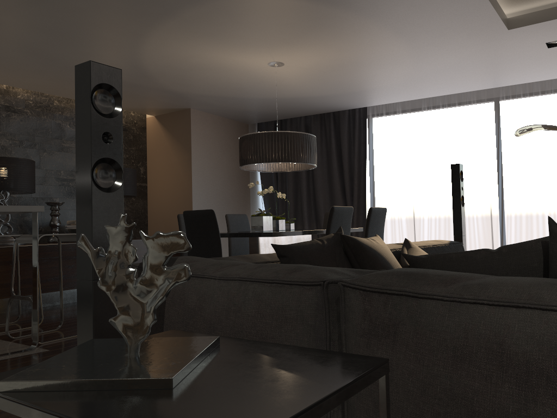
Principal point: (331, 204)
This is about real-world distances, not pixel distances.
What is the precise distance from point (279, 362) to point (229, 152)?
22.4ft

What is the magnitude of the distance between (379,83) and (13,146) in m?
4.41

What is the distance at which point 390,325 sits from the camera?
1047mm

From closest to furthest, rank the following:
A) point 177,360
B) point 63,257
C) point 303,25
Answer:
point 177,360 → point 303,25 → point 63,257

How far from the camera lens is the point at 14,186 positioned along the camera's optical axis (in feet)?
16.7

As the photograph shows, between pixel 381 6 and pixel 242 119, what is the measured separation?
422cm

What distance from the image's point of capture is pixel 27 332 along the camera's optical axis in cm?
391

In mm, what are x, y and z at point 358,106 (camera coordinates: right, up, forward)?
(401, 1416, 6931)

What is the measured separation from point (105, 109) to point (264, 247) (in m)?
3.35

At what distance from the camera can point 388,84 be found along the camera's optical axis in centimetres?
585

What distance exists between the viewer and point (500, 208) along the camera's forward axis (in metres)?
6.53

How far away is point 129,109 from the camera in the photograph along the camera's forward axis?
6702 millimetres

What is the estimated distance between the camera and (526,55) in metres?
4.98

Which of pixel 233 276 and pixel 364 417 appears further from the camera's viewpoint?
pixel 233 276

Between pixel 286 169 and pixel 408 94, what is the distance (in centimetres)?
219

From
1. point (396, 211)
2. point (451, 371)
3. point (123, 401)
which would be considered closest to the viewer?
point (123, 401)

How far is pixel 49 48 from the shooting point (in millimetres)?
4402

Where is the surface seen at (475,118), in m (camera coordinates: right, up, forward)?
(2.02, 1.20, 6.70)

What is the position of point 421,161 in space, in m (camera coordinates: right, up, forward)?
(1.34, 0.63, 7.11)

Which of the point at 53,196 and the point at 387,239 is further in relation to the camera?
the point at 387,239

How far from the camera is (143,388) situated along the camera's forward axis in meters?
0.76

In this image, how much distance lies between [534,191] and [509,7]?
2.88 meters

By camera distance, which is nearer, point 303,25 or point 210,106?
point 303,25
